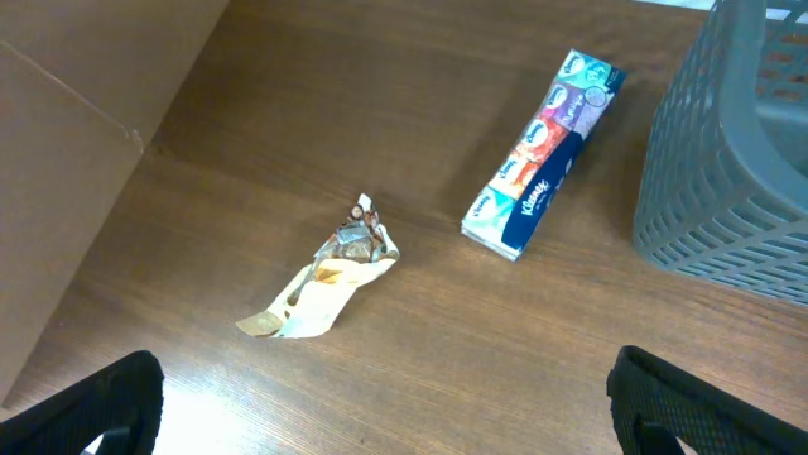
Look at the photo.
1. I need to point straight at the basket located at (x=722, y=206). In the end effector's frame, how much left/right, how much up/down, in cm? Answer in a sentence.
The alignment correction needed for the basket located at (x=722, y=206) in the gripper's own frame is 21.0 cm to the right and 3.2 cm down.
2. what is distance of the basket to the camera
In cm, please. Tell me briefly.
26.7 cm or so.
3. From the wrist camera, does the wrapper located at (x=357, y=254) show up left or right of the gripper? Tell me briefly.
Should be left.
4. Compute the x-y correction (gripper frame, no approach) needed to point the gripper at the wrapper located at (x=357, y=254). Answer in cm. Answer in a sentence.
Go 5.2 cm to the left and 15.2 cm down.
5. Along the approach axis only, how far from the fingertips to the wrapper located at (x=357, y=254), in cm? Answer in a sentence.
It's 32.1 cm.
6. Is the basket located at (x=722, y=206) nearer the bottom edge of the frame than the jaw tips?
No.
